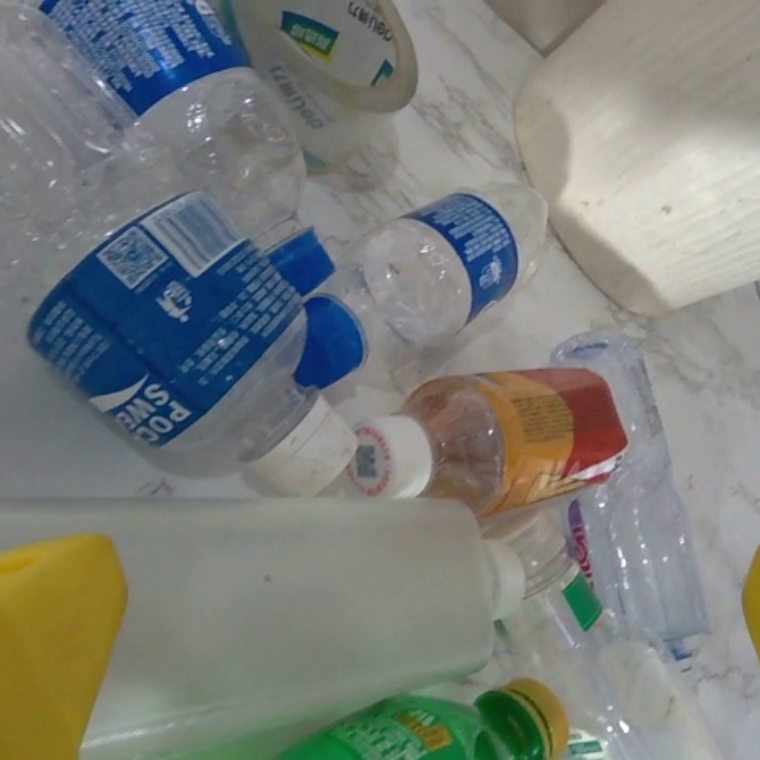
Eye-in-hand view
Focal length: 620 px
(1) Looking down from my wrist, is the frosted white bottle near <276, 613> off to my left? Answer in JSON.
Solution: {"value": true}
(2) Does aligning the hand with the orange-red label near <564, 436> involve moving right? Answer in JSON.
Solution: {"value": true}
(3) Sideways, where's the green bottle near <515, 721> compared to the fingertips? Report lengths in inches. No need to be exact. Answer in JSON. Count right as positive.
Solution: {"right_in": 1}
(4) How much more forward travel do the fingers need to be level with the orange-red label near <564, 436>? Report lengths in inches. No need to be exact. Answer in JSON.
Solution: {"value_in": 5}
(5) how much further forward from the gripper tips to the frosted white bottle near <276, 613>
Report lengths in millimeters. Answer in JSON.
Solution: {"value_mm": 31}
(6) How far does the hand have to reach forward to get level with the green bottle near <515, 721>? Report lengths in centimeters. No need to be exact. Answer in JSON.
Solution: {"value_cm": 6}
